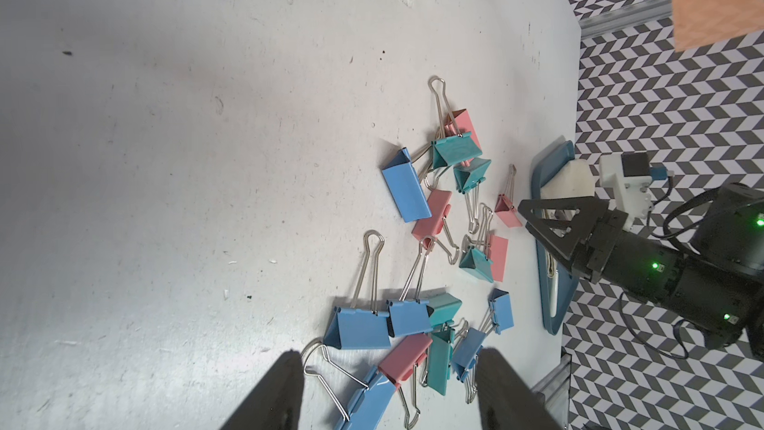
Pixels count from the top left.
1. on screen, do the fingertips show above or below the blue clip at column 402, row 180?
The fingertips appear below the blue clip at column 402, row 180 in the photo.
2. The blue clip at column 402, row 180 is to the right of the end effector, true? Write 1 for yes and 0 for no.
1
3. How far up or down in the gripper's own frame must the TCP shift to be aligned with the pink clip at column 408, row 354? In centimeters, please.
Shift 16 centimeters down.
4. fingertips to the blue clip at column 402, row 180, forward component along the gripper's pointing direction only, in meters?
Estimated 0.16 meters.
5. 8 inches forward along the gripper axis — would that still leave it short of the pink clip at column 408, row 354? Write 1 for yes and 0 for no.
0
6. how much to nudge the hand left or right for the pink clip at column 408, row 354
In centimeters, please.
Should be 3 centimeters right.
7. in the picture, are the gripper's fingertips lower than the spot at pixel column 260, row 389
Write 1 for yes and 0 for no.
0.
